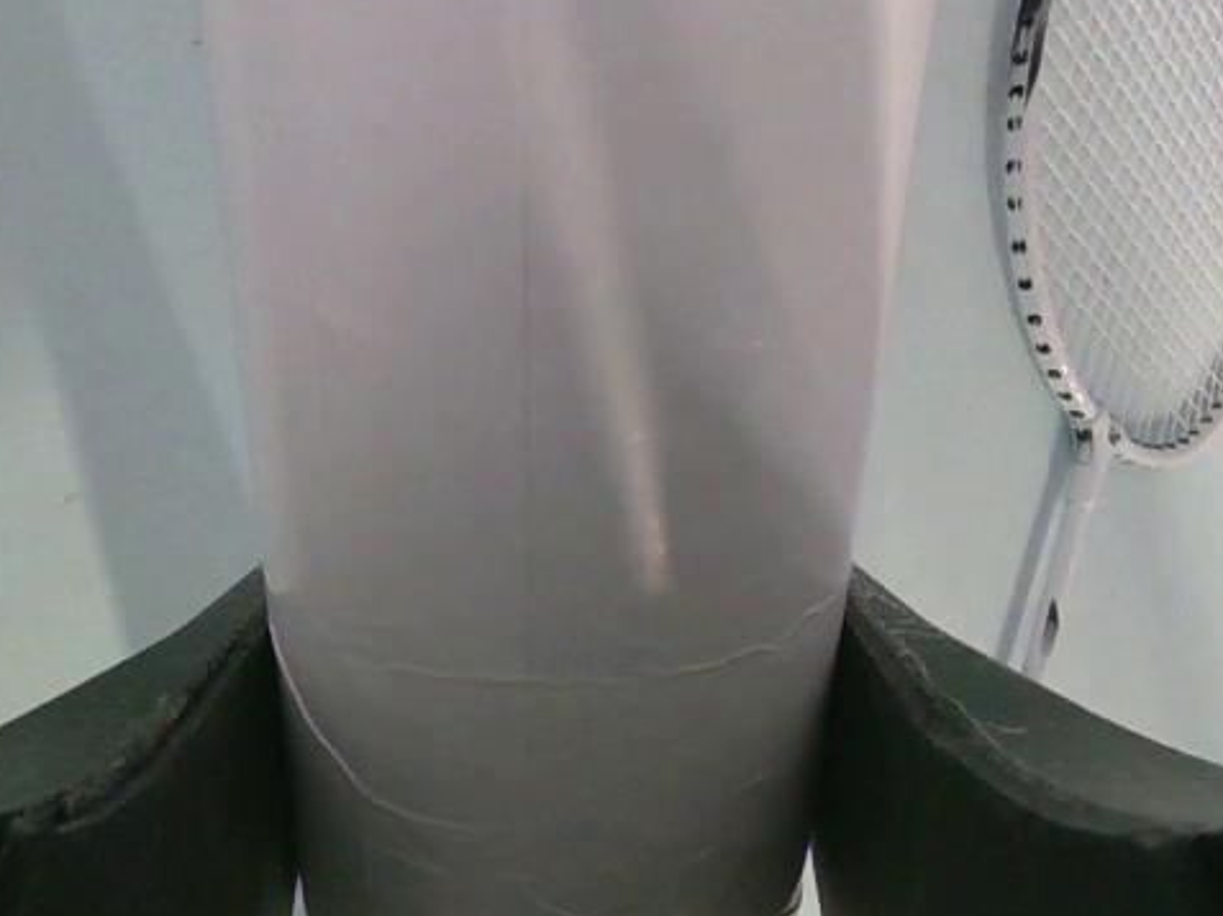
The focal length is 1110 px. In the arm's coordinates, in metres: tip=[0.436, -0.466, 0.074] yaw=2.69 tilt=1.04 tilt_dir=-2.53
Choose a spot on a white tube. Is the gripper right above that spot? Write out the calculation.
White tube: pixel (555, 329)
Going straight down, the gripper lands at: (360, 527)
Offset right in the image: about -0.044 m (as if seen from straight overhead; perspective puts the point's pixel right of the landing spot)
Offset up in the image: about 0.027 m
Image right, in the arm's axes = (cos(yaw), sin(yaw)) = (cos(2.69), sin(2.69)) = (-0.900, 0.436)
Image up, in the arm's axes = (-sin(yaw), cos(yaw)) = (-0.436, -0.900)
Move = offset right * image right + offset up * image up = -0.044 * (-0.900, 0.436) + 0.027 * (-0.436, -0.900) = (0.028, -0.043) m
New position = tip + move = (0.436, -0.466) + (0.028, -0.043) = (0.464, -0.509) m
Length of the move = sqrt(0.028^2 + (-0.043)^2) = 0.051 m
Lined up (within 0.02 m)? 0.051 >= 0.02, so no
